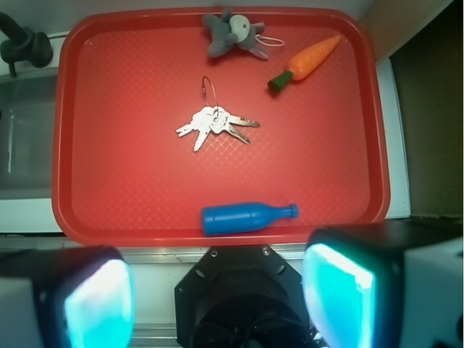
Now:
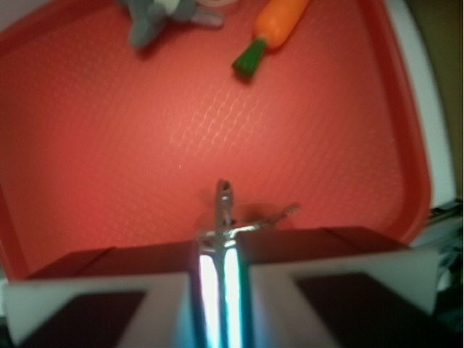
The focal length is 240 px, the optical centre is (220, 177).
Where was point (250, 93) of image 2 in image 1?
[276, 105]
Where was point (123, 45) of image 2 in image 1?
[199, 53]
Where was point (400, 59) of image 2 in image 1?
[378, 106]
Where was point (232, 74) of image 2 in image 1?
[266, 89]
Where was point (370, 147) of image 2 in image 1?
[349, 160]
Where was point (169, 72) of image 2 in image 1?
[225, 78]
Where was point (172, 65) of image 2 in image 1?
[228, 75]
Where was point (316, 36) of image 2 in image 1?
[325, 81]
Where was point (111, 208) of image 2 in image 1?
[157, 158]
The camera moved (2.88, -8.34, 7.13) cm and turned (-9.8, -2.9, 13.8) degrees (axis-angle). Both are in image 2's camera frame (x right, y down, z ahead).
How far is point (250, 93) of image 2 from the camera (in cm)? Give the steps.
Match in image 1: (276, 105)
Lens distortion: small
Without the rotation = (276, 105) rotated by (9.8, 2.9, -13.8) degrees = (268, 42)
Parallax in y = 42 - 93 = -51 px
Pixels from centre = 42 - 177 = -135 px
Depth = (focal length · move down - pixels from centre · move ahead) / parallax = (240 · (-8.34) - (-135) · 7.13) / (-51) = (-2001.6 - (-962.55)) / (-51) = -1039.05 / (-51) = 20.4 cm
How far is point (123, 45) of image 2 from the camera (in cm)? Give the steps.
Match in image 1: (199, 53)
Lens distortion: too large to triangulate
Depth ≈ 20.4 cm
